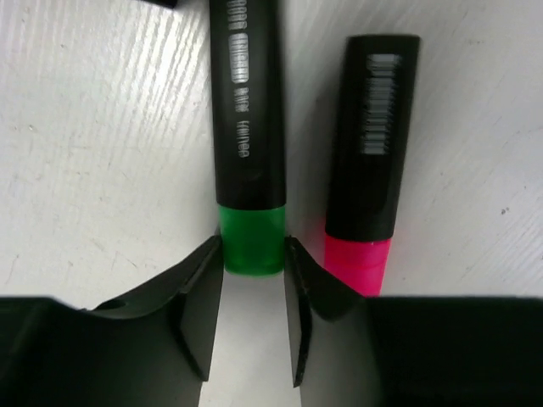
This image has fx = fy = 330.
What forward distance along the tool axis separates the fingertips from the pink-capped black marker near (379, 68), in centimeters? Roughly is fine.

about 2 centimeters

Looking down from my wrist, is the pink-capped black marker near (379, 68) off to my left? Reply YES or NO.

NO

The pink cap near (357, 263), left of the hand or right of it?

right

